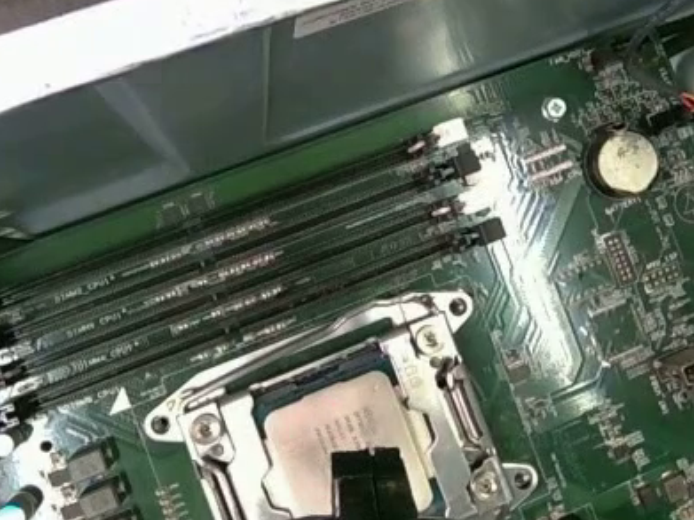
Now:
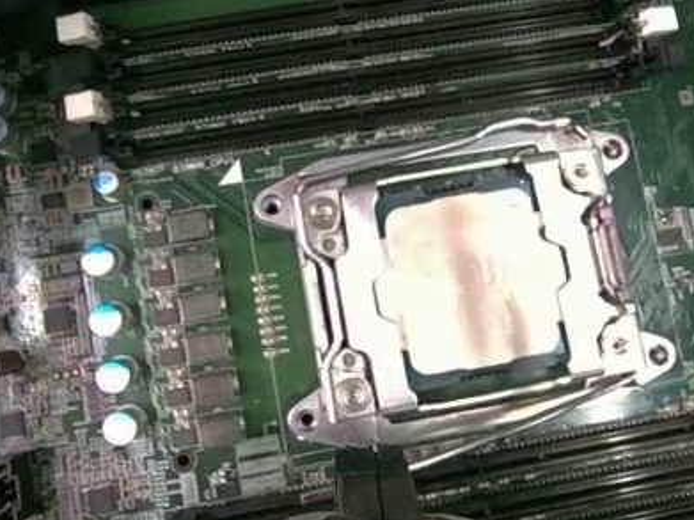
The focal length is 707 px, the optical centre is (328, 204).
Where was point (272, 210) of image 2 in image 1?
[162, 428]
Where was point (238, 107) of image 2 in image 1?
[113, 340]
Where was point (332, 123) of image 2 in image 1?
[203, 337]
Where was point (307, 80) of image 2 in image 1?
[172, 305]
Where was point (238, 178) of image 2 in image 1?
[126, 404]
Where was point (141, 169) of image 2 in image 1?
[34, 416]
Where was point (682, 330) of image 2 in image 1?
[541, 452]
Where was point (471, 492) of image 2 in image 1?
out of view
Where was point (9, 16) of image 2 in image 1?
out of view
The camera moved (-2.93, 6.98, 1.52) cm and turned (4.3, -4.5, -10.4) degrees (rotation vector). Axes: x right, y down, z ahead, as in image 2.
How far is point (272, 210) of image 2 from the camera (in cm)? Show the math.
Match in image 1: (162, 428)
Lens distortion: small
Without the rotation = (162, 428) rotated by (-4.3, 4.5, 10.4) degrees = (173, 454)
Parallax in y = 454 - 210 = 244 px
Pixels from centre = 454 - 204 = 250 px
Depth = (focal length × move down - pixels from centre × move ahead) / parallax = (707 × 6.98 - 250 × 1.52) / 244 = (4934.86 - 380) / 244 = 4554.86 / 244 = 18.7 cm
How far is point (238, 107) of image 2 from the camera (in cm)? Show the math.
Match in image 1: (113, 340)
Lens distortion: small
Without the rotation = (113, 340) rotated by (-4.3, 4.5, 10.4) degrees = (144, 356)
Parallax in y = 356 - 107 = 249 px
Pixels from centre = 356 - 204 = 152 px
Depth = (focal length × move down - pixels from centre × move ahead) / parallax = (707 × 6.98 - 152 × 1.52) / 249 = (4934.86 - 231.04) / 249 = 4703.82 / 249 = 18.9 cm
